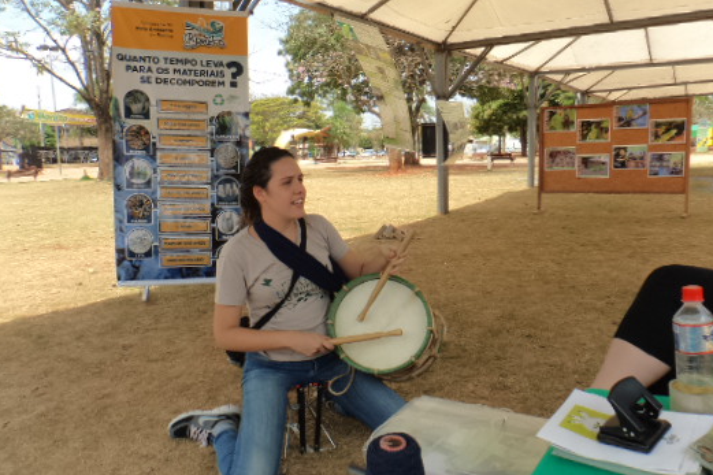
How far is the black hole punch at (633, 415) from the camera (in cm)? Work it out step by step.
Endpoints: (634, 377), (615, 446)
Actual size ~ 14.6 cm
Size in pixels = sqrt((634 - 615)**2 + (446 - 377)**2) = 72 px
Focal length ~ 580 px
Distance from the camera = focal length * actual size / size in pixels = 580 * 14.6 / 72 = 117.6 cm
